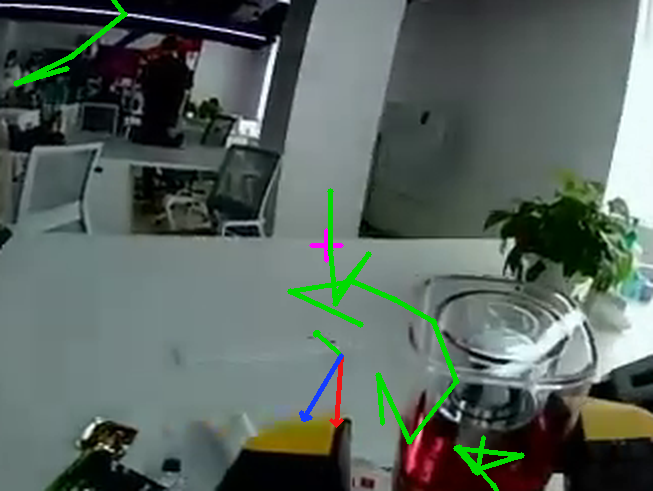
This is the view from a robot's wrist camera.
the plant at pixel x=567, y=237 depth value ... 0.9 meters
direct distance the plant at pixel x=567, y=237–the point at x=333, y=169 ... 2.4 meters
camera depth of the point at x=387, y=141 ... 3.8 meters
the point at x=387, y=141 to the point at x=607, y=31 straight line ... 2.2 meters
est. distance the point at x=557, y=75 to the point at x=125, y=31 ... 5.4 meters
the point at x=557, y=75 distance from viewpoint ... 2.4 meters
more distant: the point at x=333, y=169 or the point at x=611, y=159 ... The point at x=333, y=169
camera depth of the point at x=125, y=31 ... 4.9 meters
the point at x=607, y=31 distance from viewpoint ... 2.0 meters
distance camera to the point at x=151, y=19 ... 5.0 meters
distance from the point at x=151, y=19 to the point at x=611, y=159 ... 5.8 meters
